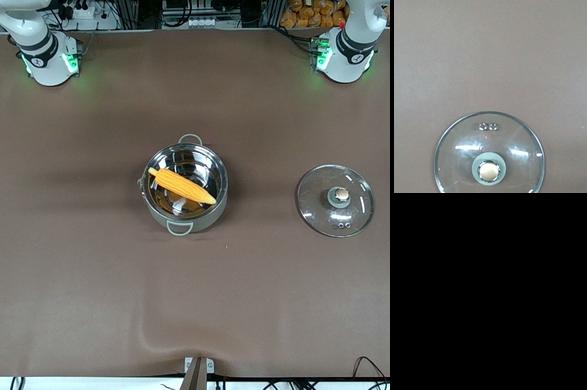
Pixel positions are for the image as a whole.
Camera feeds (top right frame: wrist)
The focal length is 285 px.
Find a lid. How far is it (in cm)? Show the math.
Pixel: (489, 166)
Edges: (434, 165), (544, 165)
Apparent size = 544 - 434 = 110 px
True size ≈ 23.9 cm
Distance = focal length * true size / apparent size = 285 * 23.9 / 110 = 61.9 cm
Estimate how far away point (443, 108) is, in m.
0.615
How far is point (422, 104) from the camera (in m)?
0.615
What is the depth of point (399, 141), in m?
0.624
